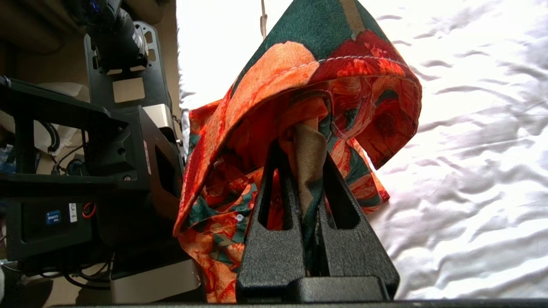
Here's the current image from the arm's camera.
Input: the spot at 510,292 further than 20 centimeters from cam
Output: yep
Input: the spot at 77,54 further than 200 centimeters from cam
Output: nope
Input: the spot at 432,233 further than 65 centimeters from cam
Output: nope
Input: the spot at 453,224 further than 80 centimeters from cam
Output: nope
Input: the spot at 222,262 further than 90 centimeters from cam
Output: nope
